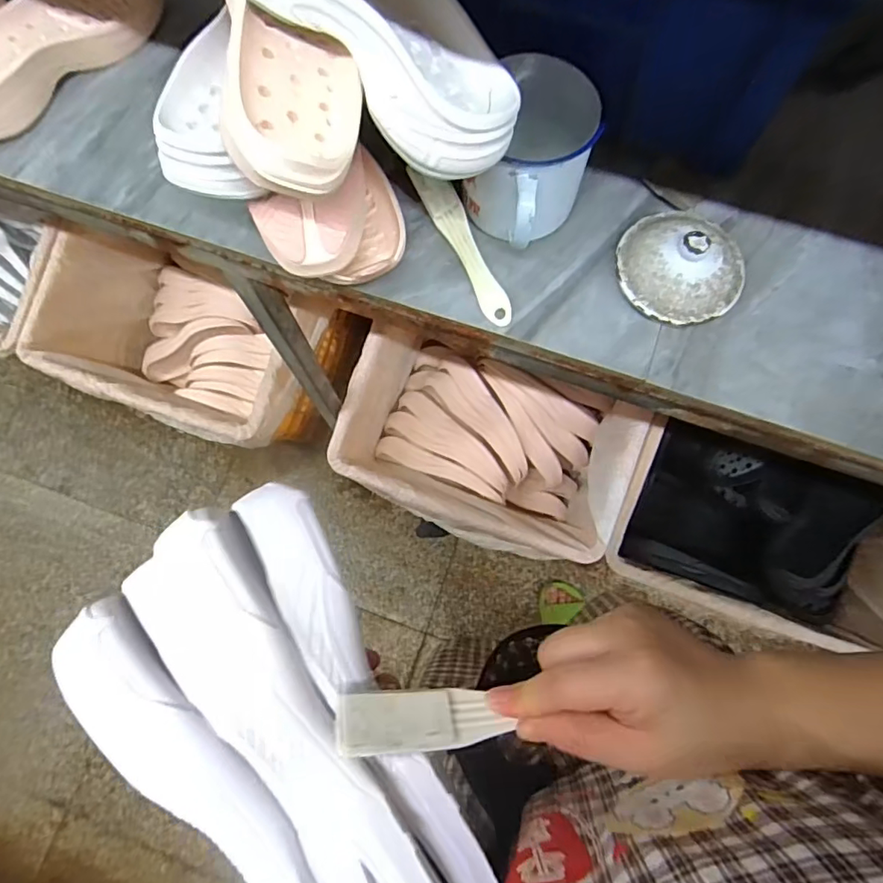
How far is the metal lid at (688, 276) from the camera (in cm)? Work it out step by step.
Edges: (616, 268), (745, 268)
Physical size ≈ 10.5 cm
Size in the image = 745 − 616 = 129 px
Focal length ≈ 540 px
Distance from the camera = focal length × physical size / size in the image = 540 × 10.5 / 129 = 44.0 cm
